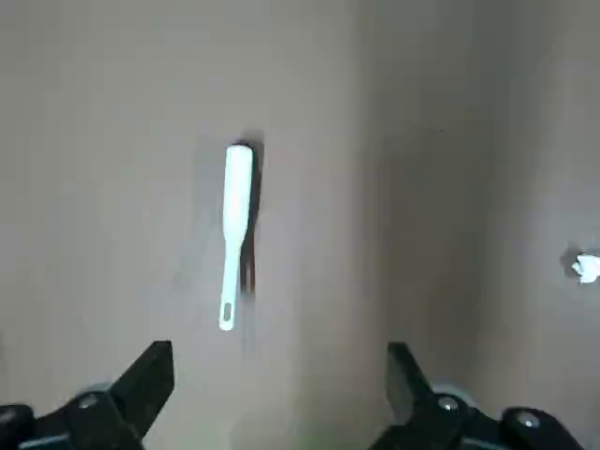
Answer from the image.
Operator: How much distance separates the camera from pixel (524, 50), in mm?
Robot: ~551 mm
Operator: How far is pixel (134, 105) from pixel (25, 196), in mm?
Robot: ~240 mm
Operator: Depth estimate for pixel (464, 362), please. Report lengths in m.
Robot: ~0.645 m
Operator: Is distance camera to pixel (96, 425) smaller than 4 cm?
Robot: No
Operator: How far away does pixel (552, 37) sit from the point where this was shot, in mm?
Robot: ~548 mm
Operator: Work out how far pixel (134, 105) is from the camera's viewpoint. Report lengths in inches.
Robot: ~22.4 in
